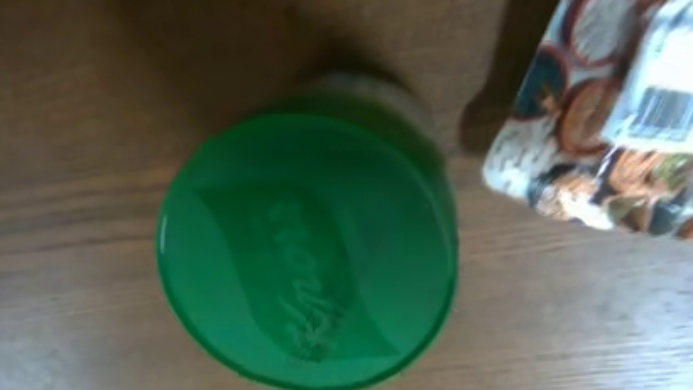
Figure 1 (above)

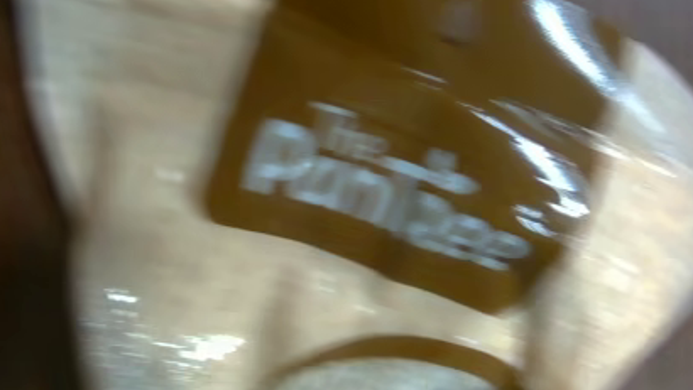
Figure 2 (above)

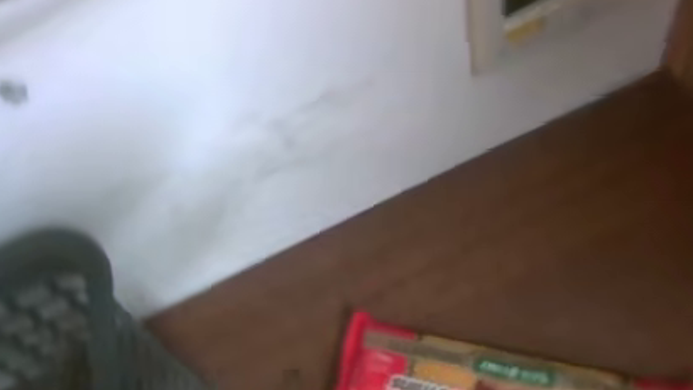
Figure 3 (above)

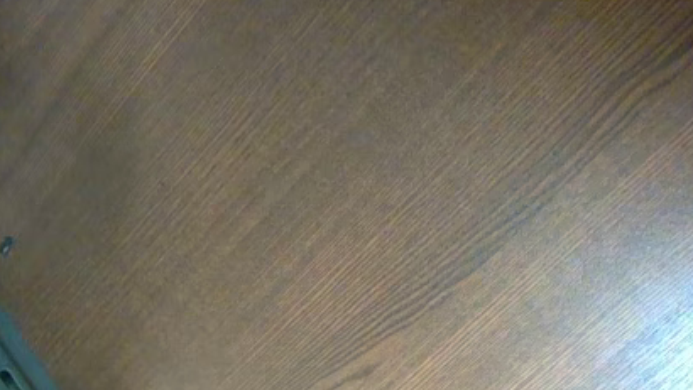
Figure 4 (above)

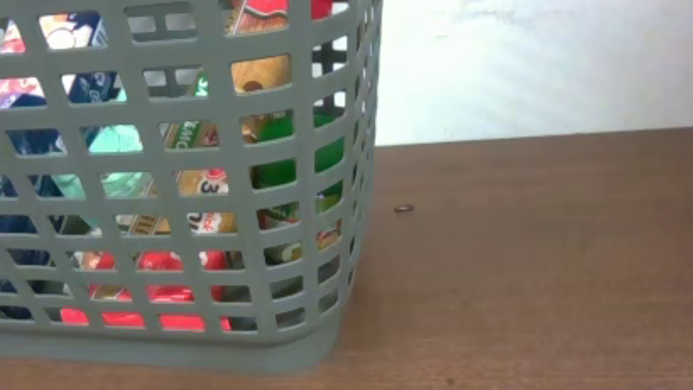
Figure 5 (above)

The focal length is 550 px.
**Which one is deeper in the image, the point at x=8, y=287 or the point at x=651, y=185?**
It would be the point at x=651, y=185.

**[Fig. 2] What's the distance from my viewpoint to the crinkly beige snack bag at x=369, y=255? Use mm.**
106mm, roughly.

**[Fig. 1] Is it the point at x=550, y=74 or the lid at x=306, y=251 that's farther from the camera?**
I'd go with the point at x=550, y=74.

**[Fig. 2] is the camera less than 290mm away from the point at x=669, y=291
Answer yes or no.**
yes

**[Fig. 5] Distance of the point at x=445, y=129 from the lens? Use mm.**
Approximately 619mm.

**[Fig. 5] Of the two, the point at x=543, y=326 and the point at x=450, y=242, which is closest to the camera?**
It's the point at x=543, y=326.

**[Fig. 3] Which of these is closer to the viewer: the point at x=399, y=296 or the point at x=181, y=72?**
That would be the point at x=181, y=72.

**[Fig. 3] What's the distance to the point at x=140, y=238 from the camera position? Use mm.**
539mm from the camera.

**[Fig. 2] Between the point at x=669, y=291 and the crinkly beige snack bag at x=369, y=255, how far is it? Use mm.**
About 67mm.

